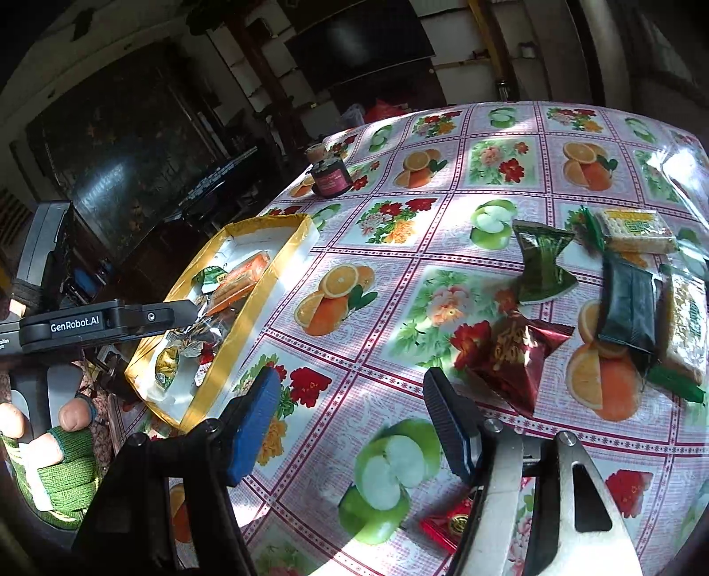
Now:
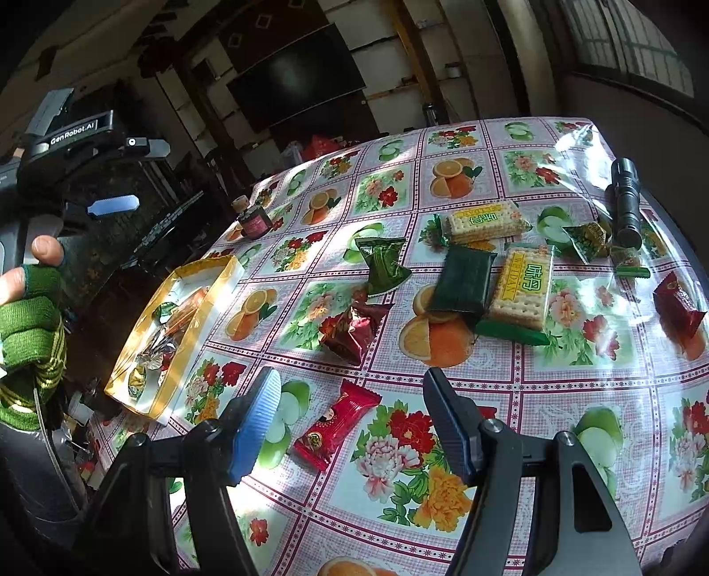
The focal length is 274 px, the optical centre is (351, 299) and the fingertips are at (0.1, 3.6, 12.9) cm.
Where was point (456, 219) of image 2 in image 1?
[610, 220]
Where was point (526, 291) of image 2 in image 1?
[693, 336]
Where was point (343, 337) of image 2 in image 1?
[513, 372]
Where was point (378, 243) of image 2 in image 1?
[542, 233]
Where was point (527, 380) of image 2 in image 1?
[678, 441]
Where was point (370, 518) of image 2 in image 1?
out of view
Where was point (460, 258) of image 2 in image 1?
[624, 272]
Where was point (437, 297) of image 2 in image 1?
[607, 322]
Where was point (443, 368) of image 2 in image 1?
[615, 422]
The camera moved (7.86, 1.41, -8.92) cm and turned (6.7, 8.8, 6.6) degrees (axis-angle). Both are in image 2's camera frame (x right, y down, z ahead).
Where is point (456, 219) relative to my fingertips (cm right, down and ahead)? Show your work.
In image 1: (610, 220)
Lens distortion: too large to triangulate
Depth ≈ 28.2 cm
Right of the camera ≈ 11.8 cm
Down from the camera ≈ -9.0 cm
From the fingertips = (right, down, depth) - fingertips = (11.8, -9.0, 28.2) - (0.1, 3.6, 12.9) = (11.7, -12.6, 15.3) cm
Would closing now pinch that exact spot? no
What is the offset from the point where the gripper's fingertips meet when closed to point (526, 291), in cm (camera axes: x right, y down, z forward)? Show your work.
In image 1: (693, 336)
Lens distortion: too large to triangulate
Depth ≈ 18.4 cm
Right of the camera ≈ 13.9 cm
Down from the camera ≈ -0.6 cm
From the fingertips = (right, down, depth) - fingertips = (13.9, -0.6, 18.4) - (0.1, 3.6, 12.9) = (13.8, -4.2, 5.5) cm
Would closing now pinch that exact spot? no
